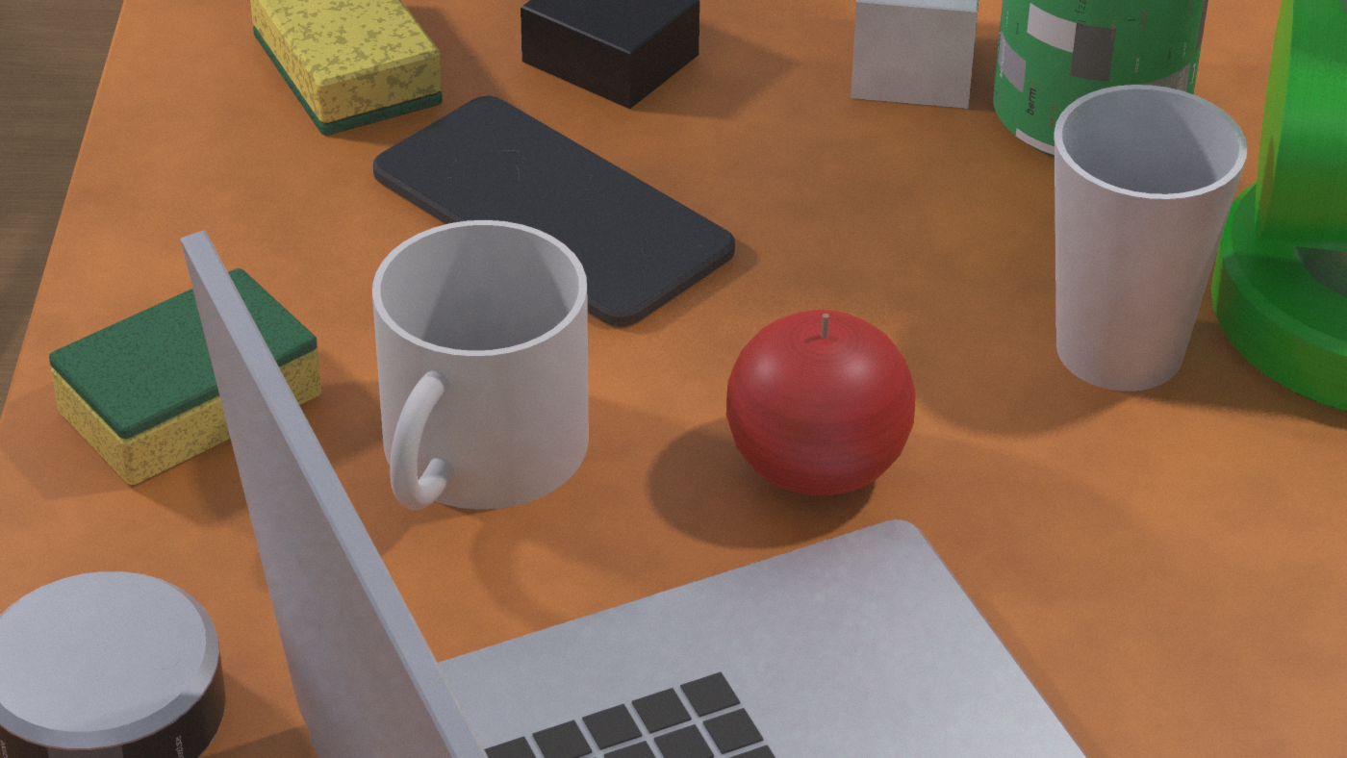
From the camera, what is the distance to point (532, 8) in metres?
1.329

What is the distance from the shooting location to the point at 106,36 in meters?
2.845

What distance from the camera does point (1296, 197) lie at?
1.125 meters

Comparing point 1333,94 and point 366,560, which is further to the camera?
point 1333,94

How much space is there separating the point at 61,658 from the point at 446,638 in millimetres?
142

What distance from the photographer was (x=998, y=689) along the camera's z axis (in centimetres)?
104.3

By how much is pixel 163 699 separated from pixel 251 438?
0.501 ft

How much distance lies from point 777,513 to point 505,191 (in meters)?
0.222

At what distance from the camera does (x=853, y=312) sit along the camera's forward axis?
3.999 ft

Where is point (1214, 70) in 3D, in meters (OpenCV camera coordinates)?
(0.251, -0.143, 1.353)

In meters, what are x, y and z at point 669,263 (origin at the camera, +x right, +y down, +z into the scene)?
(-0.002, -0.049, 1.229)

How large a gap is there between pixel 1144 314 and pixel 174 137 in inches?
17.50

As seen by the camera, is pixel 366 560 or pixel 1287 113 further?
pixel 1287 113

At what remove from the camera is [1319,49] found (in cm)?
111.3

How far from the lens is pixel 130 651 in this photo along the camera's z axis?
1.020m

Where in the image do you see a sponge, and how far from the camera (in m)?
[350,59], 1.301 m

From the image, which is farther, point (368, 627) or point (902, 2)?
point (902, 2)

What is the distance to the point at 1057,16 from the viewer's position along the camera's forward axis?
124.8 centimetres

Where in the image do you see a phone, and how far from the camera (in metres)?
(558, 199), 1.261 metres
